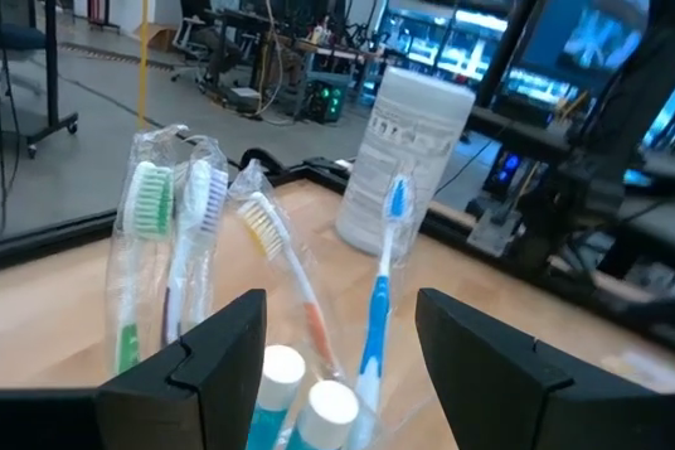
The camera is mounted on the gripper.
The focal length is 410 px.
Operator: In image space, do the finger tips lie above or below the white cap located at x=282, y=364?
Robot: The finger tips appear above the white cap located at x=282, y=364 in the image.
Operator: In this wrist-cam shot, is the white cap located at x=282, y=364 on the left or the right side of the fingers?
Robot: My answer: left.
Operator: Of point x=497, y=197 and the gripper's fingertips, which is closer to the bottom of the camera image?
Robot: The gripper's fingertips are nearer the bottom of the camera image than point x=497, y=197.
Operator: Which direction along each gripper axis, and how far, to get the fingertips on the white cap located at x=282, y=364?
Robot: Move 1.9 cm left, 6.2 cm down and 5.4 cm forward.
